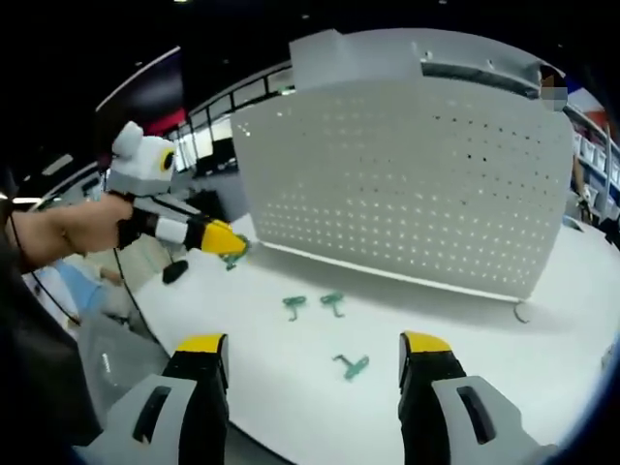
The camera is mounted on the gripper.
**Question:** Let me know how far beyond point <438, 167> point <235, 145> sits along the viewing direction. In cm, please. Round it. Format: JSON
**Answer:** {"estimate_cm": 19}

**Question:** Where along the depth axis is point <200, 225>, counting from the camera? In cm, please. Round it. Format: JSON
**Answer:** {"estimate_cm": 18}

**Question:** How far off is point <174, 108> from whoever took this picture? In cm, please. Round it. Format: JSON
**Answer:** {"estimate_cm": 48}

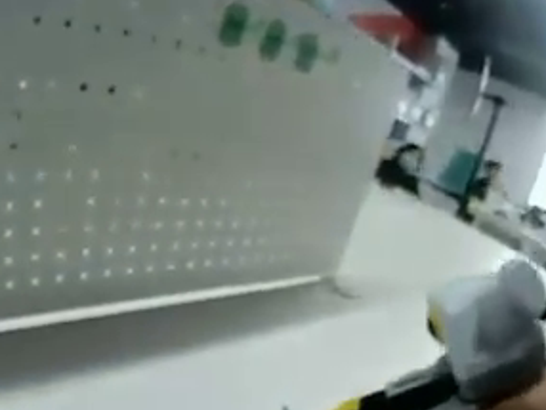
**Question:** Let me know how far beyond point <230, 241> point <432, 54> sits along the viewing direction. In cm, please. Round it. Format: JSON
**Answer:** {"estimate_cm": 405}

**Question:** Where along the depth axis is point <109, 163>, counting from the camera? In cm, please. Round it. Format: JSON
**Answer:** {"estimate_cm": 34}

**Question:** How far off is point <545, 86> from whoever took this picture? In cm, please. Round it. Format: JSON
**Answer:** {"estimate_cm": 422}

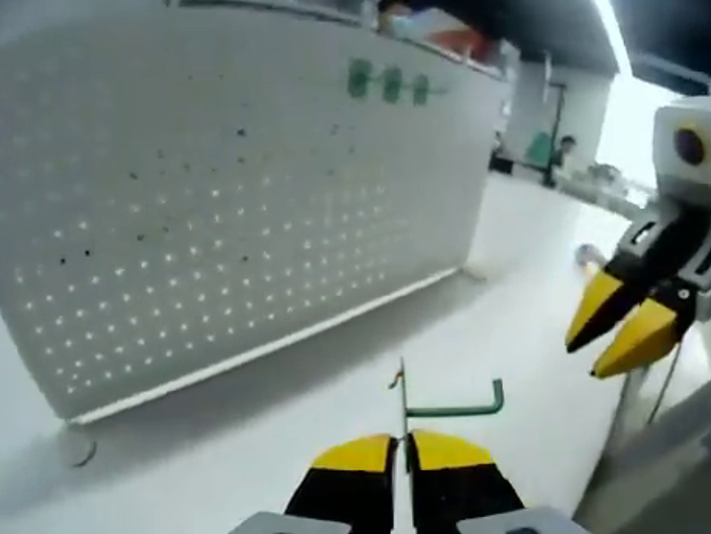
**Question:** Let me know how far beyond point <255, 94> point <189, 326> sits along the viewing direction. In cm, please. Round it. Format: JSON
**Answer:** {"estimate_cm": 5}

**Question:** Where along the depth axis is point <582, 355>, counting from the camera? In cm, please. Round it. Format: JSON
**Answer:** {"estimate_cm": 40}

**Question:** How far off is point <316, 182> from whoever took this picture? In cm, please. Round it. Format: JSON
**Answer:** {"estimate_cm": 35}

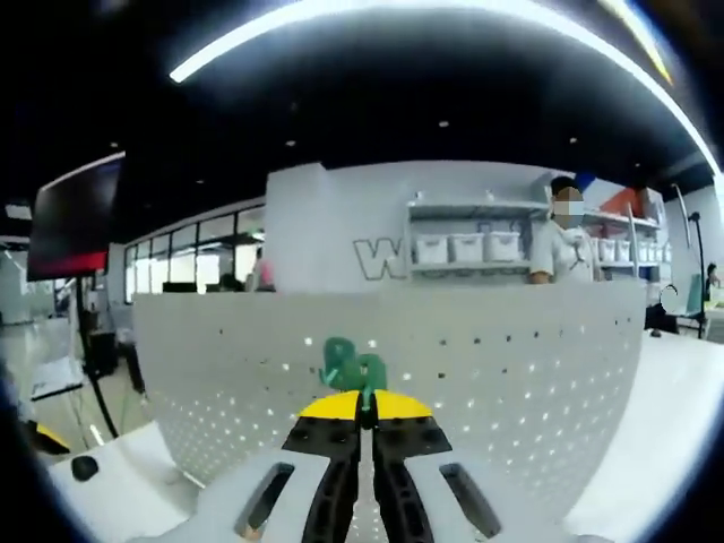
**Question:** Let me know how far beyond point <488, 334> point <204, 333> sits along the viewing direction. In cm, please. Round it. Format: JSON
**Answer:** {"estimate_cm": 6}

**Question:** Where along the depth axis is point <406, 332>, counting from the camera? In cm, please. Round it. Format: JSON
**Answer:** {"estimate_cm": 17}

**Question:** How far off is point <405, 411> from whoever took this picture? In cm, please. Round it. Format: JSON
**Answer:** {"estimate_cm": 9}

